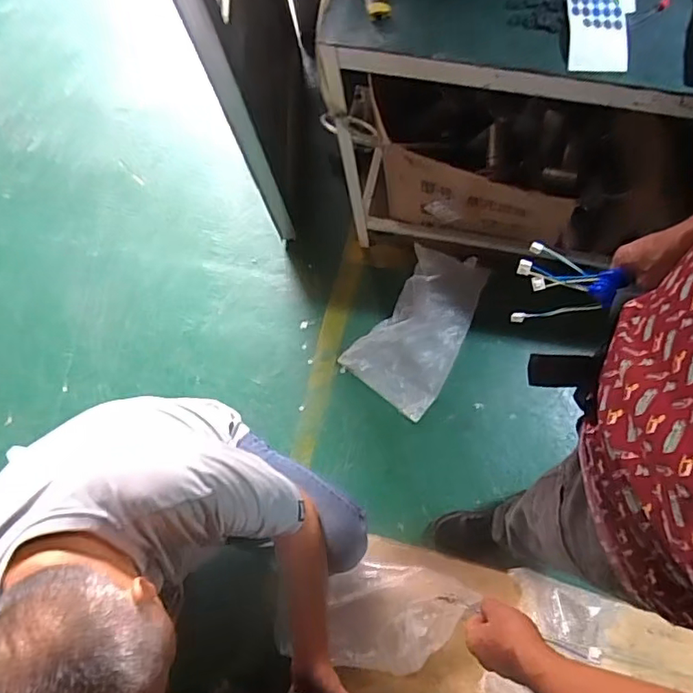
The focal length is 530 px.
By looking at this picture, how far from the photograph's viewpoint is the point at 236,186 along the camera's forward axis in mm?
1794

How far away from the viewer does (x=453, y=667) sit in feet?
3.624

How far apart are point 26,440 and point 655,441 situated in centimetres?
165.8

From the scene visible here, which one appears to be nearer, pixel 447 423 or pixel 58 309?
pixel 447 423

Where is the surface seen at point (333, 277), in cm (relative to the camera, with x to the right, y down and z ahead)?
(-3.0, -20.9, 172.9)

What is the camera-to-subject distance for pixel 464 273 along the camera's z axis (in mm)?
1518

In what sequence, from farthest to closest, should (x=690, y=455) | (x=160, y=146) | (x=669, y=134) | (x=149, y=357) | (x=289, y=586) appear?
1. (x=160, y=146)
2. (x=149, y=357)
3. (x=669, y=134)
4. (x=289, y=586)
5. (x=690, y=455)

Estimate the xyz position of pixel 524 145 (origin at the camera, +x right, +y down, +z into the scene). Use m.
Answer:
(0.477, -0.523, 1.416)

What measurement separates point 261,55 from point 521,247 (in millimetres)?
1142

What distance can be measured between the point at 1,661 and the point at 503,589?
0.979 meters

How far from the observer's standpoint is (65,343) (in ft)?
5.574

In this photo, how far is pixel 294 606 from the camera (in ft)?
2.981

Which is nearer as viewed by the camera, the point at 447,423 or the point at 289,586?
the point at 289,586

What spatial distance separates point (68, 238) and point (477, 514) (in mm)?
1509

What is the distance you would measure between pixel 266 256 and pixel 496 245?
2.297 feet

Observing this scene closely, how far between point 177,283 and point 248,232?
0.273 meters

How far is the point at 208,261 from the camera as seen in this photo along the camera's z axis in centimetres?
174.5

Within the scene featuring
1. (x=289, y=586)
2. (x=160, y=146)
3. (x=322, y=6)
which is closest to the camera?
(x=289, y=586)

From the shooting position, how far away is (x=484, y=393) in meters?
1.476

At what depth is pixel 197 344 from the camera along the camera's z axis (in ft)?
5.373

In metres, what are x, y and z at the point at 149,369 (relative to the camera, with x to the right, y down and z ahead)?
(-0.557, 0.077, 1.604)

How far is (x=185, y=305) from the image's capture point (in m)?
1.698

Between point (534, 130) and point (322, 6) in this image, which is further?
point (534, 130)
